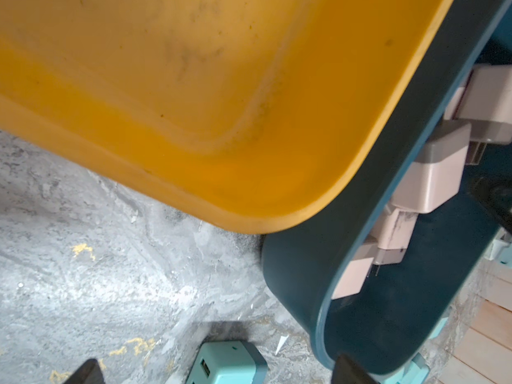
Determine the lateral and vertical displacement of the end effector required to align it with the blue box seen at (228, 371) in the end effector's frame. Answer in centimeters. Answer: 0.7 centimeters right and 8.1 centimeters down
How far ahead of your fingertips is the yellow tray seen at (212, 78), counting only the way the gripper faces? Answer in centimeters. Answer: approximately 8.5 centimeters
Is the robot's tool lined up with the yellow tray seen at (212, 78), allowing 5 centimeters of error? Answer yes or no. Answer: no
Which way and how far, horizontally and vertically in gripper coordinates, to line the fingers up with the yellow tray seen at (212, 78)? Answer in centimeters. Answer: 0.3 centimeters left and 8.1 centimeters up
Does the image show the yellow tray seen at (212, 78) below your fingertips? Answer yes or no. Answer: no
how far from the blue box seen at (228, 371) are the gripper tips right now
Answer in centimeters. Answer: approximately 9.7 centimeters
